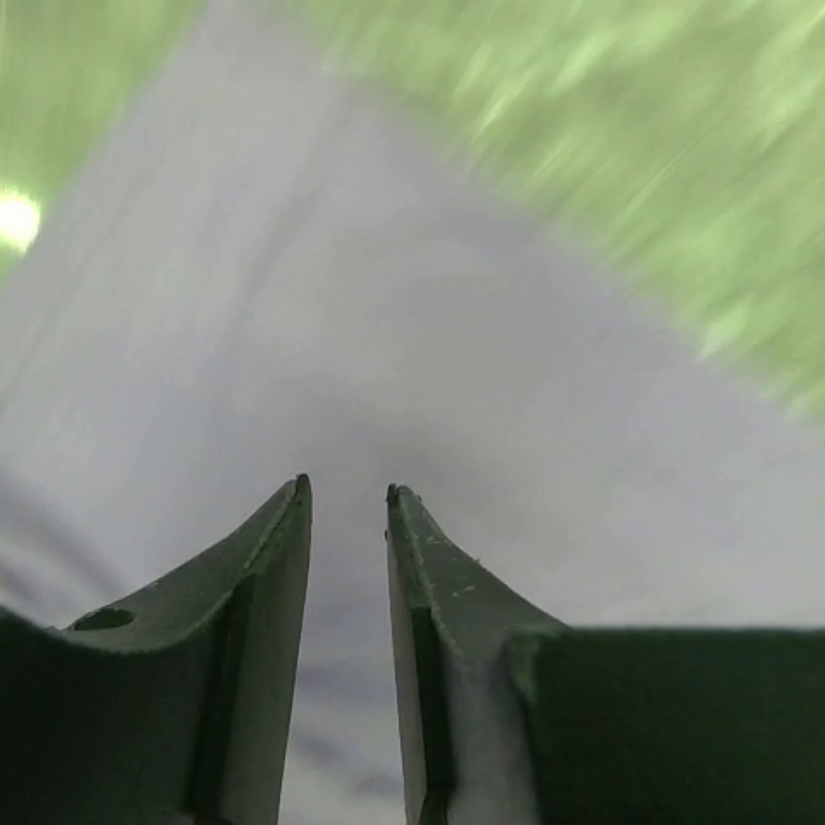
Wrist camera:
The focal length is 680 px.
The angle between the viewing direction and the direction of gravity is 19°.
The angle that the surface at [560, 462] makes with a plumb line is 90°.
